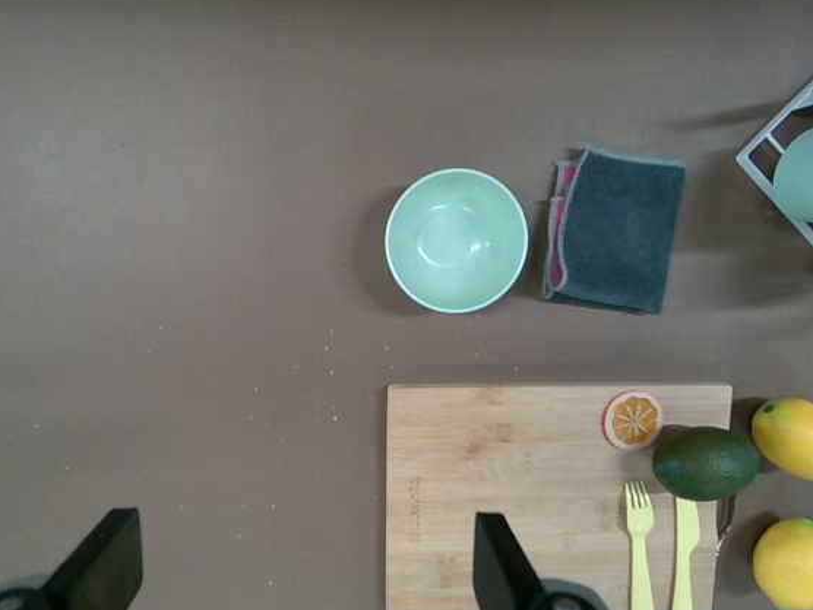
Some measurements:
Prompt: Looking at this frame, how far are the fingertips from the cutting board at (524, 452)?
A. 81.5 cm B. 42.0 cm
Response: B

Prompt: Can you confirm the green bowl at (455, 230) lies to the right of the end effector?
A. No B. Yes
Response: B

Prompt: Please tell me how far I should go up or down in the gripper's own frame to center on the green bowl at (455, 230).
A. 9.9 cm down B. 9.9 cm up
Response: B

Prompt: Guess how far the green bowl at (455, 230) is from the lens.
A. 50.9 cm B. 100.9 cm
Response: A

